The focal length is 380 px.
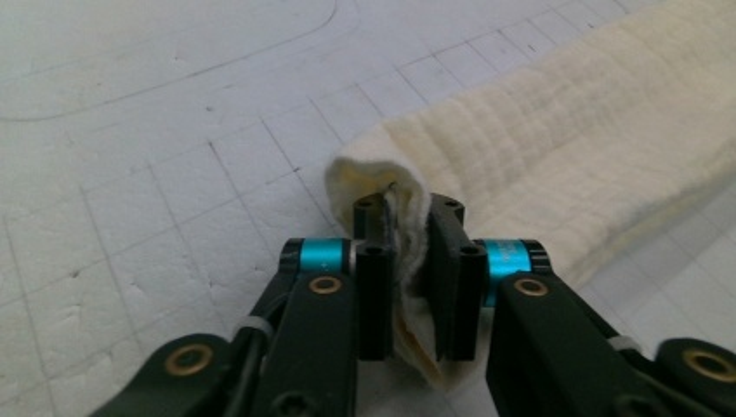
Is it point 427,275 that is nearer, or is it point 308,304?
point 308,304

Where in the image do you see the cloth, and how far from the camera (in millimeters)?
(565, 148), 129 millimeters

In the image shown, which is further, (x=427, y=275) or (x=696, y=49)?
(x=696, y=49)

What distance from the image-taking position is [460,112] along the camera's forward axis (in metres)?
0.119

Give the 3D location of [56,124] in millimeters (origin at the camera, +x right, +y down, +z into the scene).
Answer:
(-102, -28, 122)

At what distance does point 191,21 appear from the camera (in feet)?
0.503

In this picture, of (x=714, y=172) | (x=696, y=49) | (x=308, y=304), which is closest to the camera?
(x=308, y=304)

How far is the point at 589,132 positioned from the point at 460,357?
0.103 meters

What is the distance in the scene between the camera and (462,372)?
8.4 cm

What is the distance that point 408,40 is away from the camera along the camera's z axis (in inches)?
6.44

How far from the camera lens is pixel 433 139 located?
0.111 m

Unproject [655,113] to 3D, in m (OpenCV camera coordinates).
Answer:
(0.114, -0.038, 0.149)

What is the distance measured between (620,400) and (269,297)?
2.25 inches

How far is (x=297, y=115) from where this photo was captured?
0.136 metres

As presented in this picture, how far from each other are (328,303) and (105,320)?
70mm

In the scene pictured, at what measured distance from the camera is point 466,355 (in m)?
0.076

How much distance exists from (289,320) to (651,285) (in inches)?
4.74

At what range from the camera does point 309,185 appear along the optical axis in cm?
12.3
